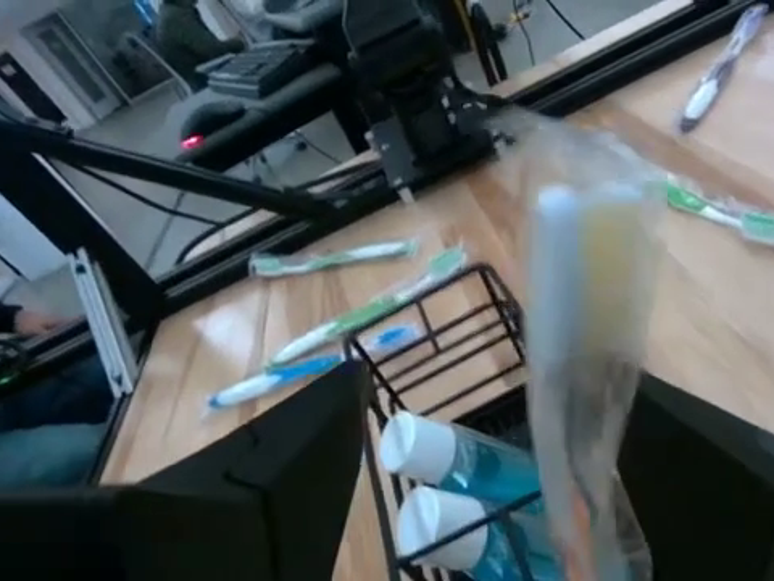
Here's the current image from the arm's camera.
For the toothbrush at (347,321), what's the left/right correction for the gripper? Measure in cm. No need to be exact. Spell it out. left by eight centimetres
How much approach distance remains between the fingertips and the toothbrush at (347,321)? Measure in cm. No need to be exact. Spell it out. twenty-nine centimetres
